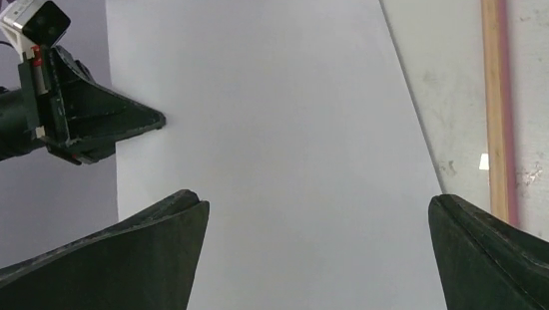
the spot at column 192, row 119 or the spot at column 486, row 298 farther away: spot at column 192, row 119
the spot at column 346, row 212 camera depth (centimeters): 42.0
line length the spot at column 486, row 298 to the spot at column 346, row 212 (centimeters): 32.5
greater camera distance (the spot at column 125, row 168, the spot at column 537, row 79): spot at column 125, row 168
